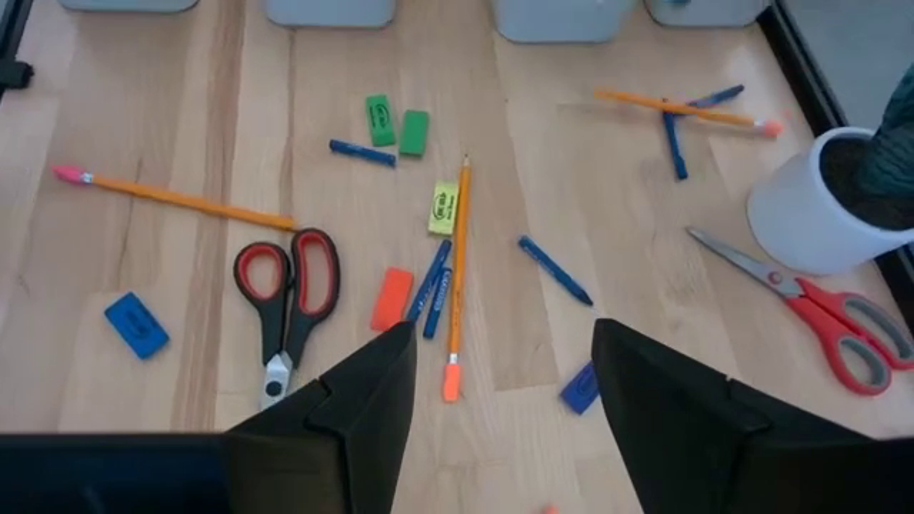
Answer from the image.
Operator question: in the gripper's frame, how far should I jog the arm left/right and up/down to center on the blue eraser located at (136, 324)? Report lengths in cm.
The in-plane displacement from the gripper axis to the blue eraser located at (136, 324) amounts to 23.1 cm to the left and 9.5 cm down.
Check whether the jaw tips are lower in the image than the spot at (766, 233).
Yes.
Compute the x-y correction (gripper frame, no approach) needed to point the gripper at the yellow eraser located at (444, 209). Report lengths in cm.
Aligning the claw with the yellow eraser located at (444, 209) in the end effector's frame takes 2.3 cm to the left and 3.7 cm down.
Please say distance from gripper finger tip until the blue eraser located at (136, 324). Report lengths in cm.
From the end effector fingertips to the blue eraser located at (136, 324) it is 30.8 cm.
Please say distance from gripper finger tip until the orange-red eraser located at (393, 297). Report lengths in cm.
From the end effector fingertips to the orange-red eraser located at (393, 297) it is 23.6 cm.
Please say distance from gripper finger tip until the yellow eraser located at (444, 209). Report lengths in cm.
From the end effector fingertips to the yellow eraser located at (444, 209) it is 26.9 cm.
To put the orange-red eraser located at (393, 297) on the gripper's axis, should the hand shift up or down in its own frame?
To aim directly at the orange-red eraser located at (393, 297), the end effector must shift, in its own frame, down.
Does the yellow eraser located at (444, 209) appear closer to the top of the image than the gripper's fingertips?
Yes.
